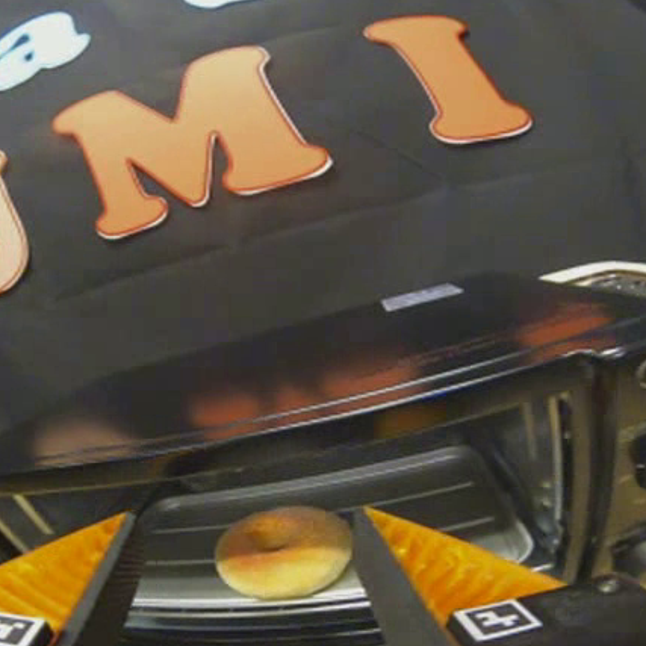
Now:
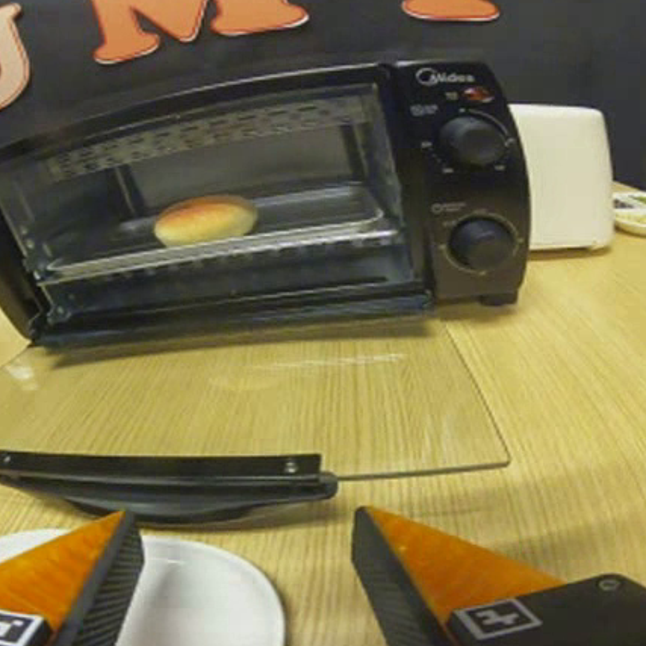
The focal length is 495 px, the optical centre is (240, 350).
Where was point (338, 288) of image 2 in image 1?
hidden
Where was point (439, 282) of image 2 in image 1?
hidden
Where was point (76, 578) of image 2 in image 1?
on the gripper
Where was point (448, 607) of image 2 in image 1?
on the gripper
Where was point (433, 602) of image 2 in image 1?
on the gripper
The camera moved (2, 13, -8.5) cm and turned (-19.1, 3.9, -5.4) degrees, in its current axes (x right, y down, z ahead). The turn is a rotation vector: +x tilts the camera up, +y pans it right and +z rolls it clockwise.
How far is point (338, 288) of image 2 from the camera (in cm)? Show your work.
Same point in image 1: hidden, so can't triangulate
Estimated depth ≈ 30.9 cm
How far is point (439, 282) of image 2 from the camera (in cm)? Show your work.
Same point in image 1: hidden, so can't triangulate
Estimated depth ≈ 28.5 cm
